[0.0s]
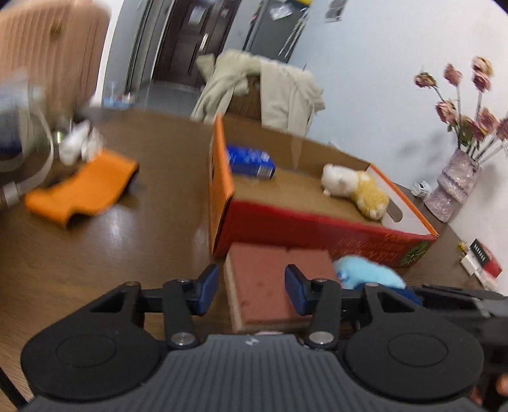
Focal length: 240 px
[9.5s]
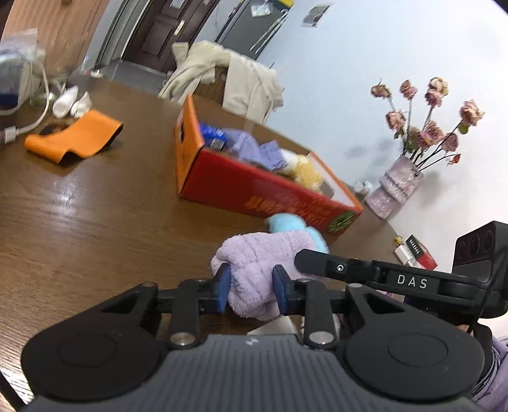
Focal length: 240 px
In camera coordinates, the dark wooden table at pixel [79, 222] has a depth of 16.9 cm.
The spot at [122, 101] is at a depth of 38.4 cm.
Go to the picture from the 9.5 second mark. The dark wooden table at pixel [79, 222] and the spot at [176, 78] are 93.3 cm apart.
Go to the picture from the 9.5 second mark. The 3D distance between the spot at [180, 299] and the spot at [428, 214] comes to 91.0 cm.
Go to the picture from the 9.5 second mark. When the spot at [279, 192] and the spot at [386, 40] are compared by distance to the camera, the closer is the spot at [279, 192].
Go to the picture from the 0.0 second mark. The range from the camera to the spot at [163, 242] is 20.8 cm.
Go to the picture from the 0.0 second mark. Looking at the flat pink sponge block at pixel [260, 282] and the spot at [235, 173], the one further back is the spot at [235, 173].
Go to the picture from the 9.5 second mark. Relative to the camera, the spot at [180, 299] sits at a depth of 8.4 cm.
